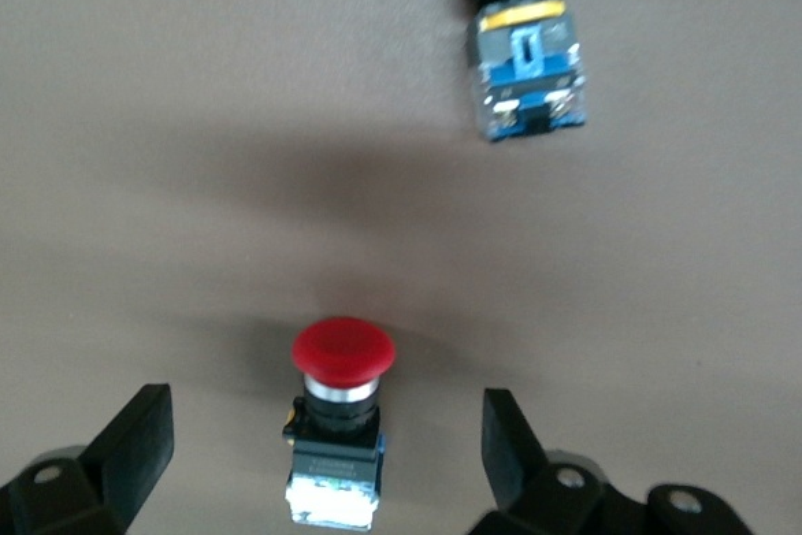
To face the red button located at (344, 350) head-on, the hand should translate 2 mm right and 3 mm up.
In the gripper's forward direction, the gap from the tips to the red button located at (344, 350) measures 33 mm.
